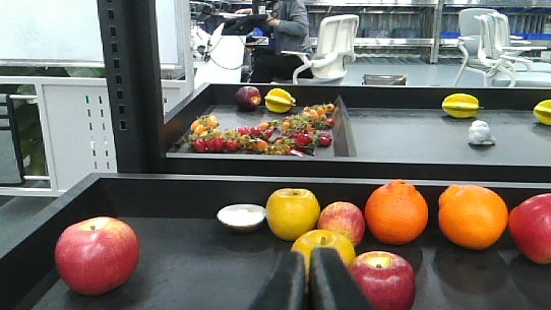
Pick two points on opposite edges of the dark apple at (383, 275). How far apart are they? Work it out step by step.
True size ≈ 7.9 cm
Opposite edges: (364, 253), (410, 307)
Apparent size = √((410 - 364)² + (307 - 253)²) = 71 px
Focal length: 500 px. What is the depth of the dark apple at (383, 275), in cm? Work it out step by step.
Distance = focal length × true size / apparent size = 500 × 7.9 / 71 = 55.6 cm
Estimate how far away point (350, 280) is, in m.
0.099
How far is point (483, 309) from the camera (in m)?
0.617
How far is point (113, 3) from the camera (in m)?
0.773
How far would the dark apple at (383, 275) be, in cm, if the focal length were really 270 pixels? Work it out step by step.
Distance = focal length × true size / apparent size = 270 × 7.9 / 71 = 30.0 cm
